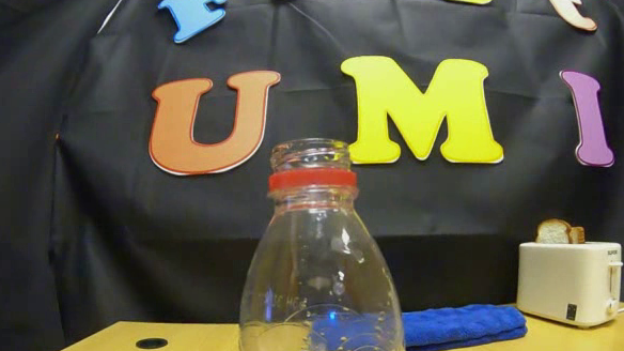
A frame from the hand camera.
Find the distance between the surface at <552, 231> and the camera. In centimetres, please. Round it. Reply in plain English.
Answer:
From the viewpoint of this photo, the surface at <552, 231> is 52 cm away.
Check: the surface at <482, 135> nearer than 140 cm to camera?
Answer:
Yes.
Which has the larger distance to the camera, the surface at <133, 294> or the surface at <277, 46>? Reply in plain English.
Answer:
Checking the surface at <133, 294> against the surface at <277, 46>, the farther from the camera turns out to be the surface at <277, 46>.
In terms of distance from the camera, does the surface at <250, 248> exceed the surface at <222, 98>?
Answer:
No.
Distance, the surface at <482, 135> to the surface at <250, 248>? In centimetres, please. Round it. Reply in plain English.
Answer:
The direct distance between the surface at <482, 135> and the surface at <250, 248> works out to 57 cm.
